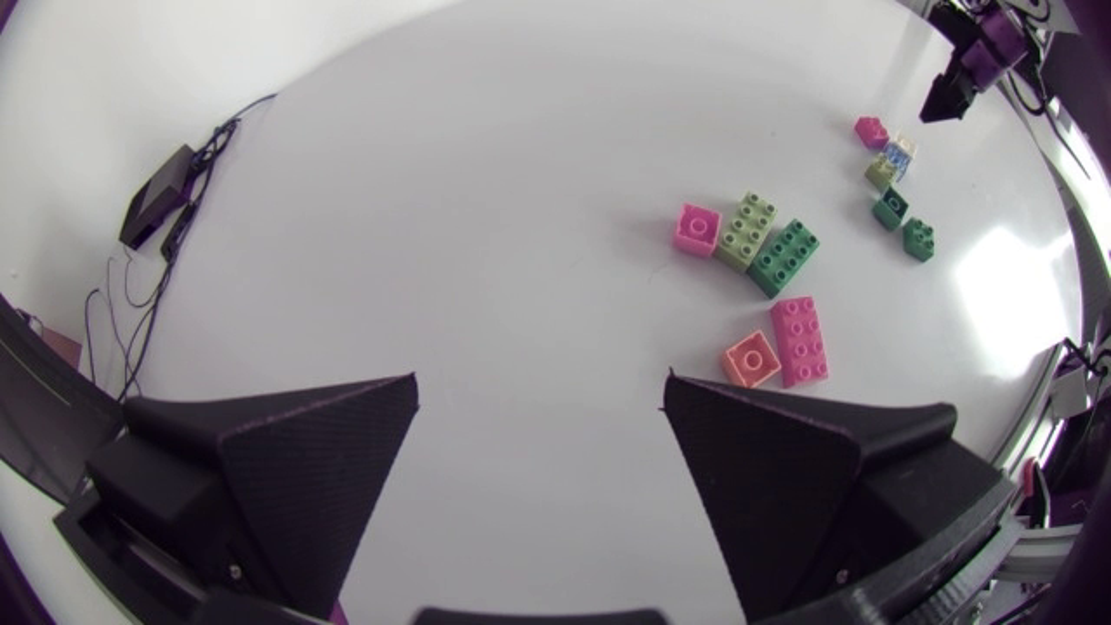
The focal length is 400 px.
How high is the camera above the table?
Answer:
0.277 m.
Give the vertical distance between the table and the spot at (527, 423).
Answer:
0.000 m.
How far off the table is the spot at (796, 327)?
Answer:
0.018 m.
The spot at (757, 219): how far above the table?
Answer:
0.022 m.
